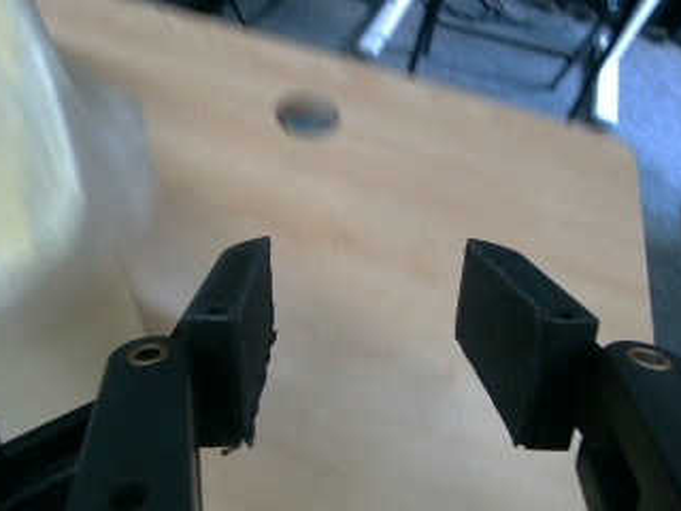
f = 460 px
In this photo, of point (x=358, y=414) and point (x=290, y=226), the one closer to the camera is point (x=358, y=414).
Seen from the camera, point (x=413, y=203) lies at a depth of 31.2 cm.
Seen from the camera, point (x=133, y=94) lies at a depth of 34.4 cm.
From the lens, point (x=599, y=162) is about 36.0 cm away.
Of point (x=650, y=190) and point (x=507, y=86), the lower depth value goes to point (x=650, y=190).
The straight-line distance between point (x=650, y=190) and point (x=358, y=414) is 136.0 cm.
